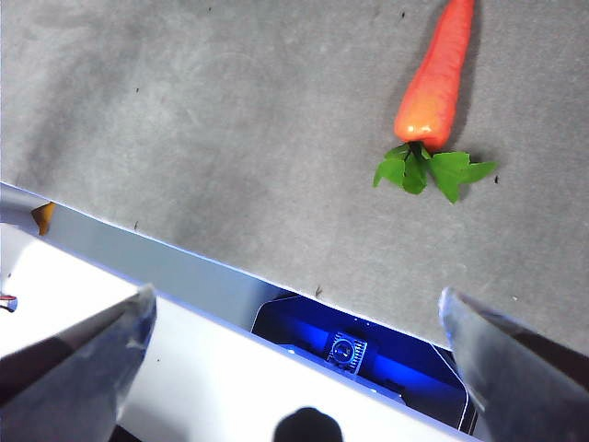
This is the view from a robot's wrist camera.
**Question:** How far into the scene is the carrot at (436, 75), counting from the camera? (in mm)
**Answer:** 308 millimeters

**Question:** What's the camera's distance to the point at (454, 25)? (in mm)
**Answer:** 319 millimeters

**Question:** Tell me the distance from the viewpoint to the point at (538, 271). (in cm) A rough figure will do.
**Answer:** 28 centimeters

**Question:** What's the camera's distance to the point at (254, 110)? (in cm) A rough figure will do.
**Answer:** 40 centimeters

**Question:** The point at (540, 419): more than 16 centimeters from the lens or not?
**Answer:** Nope

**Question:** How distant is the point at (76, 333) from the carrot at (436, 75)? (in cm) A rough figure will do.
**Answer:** 29 centimeters

